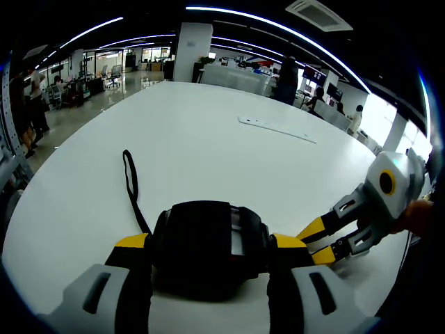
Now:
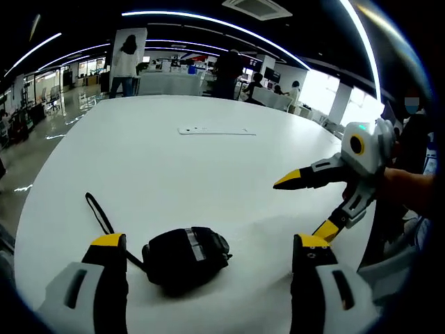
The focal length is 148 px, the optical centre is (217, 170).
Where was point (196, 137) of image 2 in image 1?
[255, 129]
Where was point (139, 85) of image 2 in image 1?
[203, 77]
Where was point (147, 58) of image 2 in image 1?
[213, 54]
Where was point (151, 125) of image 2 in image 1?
[211, 109]
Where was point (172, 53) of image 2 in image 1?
[237, 53]
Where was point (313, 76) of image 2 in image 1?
[373, 101]
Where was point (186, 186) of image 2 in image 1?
[236, 170]
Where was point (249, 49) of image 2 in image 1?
[313, 61]
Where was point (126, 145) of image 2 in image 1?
[181, 119]
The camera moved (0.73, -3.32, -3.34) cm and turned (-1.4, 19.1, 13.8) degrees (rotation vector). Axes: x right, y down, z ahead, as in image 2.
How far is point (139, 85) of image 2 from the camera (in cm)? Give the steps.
Match in image 1: (203, 77)
Lens distortion: too large to triangulate
Depth by eye ≈ 79.5 cm
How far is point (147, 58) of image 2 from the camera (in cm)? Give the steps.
Match in image 1: (213, 54)
Lens distortion: too large to triangulate
Depth by eye ≈ 425.0 cm
